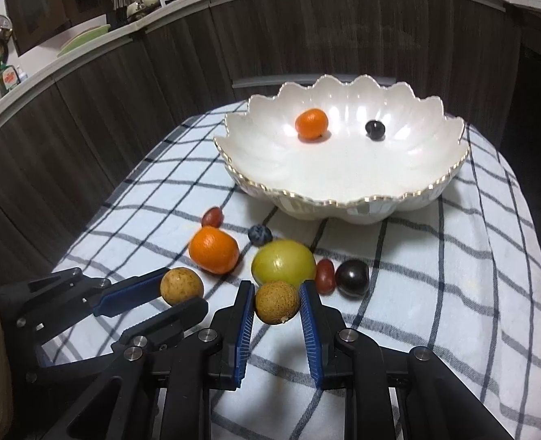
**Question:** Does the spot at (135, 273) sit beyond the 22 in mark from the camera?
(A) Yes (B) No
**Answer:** B

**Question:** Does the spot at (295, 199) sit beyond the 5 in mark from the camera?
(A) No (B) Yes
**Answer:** B

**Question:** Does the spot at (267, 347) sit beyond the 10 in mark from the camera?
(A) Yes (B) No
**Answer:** B

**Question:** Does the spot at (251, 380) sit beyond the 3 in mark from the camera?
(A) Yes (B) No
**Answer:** A

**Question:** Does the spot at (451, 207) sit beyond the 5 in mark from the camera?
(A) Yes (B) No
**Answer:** A

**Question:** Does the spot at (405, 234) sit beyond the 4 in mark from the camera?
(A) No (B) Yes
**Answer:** B

